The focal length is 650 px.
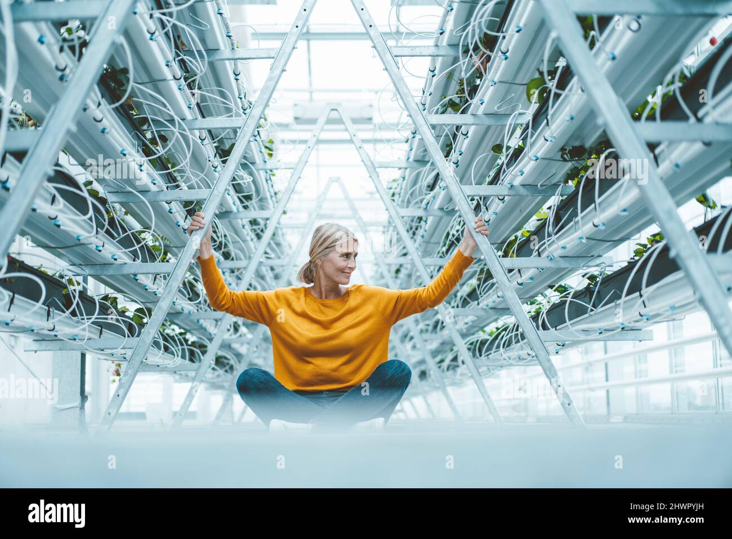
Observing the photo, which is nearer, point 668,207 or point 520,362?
point 668,207

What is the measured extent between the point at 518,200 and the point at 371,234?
4478 mm

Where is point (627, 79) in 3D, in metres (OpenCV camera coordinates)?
(0.70, -0.51, 1.73)

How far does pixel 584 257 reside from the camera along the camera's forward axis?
118 inches

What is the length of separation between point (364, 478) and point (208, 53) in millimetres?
2028

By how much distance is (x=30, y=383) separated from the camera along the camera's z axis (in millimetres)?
5113

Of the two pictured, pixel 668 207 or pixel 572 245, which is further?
pixel 572 245

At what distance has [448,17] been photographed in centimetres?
258

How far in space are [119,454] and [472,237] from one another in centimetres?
139

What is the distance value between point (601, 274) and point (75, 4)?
2646mm

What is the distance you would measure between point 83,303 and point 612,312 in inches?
99.0

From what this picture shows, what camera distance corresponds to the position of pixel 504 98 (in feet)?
8.71

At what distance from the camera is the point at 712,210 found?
2307 millimetres

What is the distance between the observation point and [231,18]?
488 centimetres

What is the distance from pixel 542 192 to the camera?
9.23 ft

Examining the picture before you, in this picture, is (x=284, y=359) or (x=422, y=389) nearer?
(x=284, y=359)

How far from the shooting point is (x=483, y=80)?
2.57 meters

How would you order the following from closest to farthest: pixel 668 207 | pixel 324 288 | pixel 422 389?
1. pixel 668 207
2. pixel 324 288
3. pixel 422 389

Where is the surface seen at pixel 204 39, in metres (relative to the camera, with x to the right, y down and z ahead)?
(-0.65, -0.93, 2.61)

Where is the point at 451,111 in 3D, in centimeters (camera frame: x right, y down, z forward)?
(43, -78, 321)

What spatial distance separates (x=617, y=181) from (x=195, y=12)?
5.40 feet

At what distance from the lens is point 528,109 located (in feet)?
9.18

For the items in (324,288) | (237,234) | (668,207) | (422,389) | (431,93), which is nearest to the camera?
(668,207)
